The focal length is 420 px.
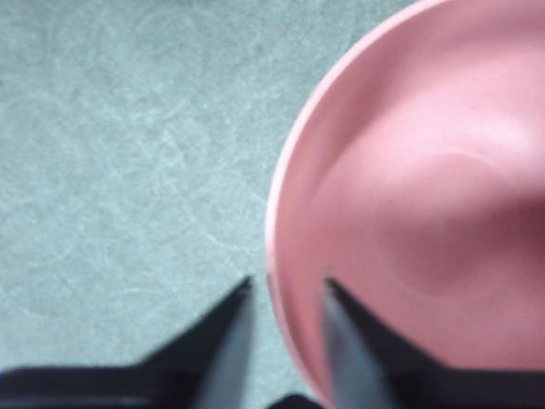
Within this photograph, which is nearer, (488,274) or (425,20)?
(425,20)

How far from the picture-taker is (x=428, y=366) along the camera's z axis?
0.256 ft

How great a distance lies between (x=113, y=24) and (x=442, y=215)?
0.177 metres

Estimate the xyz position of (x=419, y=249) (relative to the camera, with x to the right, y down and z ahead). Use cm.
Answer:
(6.4, 2.0, 18.3)

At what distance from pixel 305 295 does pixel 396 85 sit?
78 millimetres

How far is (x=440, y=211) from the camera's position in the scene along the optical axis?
0.182 meters

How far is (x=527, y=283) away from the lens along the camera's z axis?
0.568 ft

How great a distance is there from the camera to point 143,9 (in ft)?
0.671

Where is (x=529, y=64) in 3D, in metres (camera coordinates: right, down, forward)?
(0.090, -0.049, 0.146)

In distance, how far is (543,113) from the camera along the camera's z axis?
16.2cm

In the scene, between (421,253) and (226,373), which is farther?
(421,253)

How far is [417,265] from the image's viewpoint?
0.598ft

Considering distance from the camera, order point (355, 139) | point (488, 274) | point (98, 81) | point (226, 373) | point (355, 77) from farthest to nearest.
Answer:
point (98, 81)
point (488, 274)
point (355, 139)
point (355, 77)
point (226, 373)

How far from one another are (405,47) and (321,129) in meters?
0.034

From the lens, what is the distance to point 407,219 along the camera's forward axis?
182mm

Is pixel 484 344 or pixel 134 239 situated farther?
pixel 134 239

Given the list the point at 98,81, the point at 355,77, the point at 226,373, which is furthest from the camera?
the point at 98,81

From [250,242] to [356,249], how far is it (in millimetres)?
63

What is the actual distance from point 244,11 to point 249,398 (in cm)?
19.5

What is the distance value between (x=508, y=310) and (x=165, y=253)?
0.161 m

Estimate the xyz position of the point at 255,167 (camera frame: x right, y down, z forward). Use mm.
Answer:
(-8, -18, 211)

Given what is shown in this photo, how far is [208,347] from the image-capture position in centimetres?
8.7

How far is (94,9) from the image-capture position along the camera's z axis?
206 millimetres
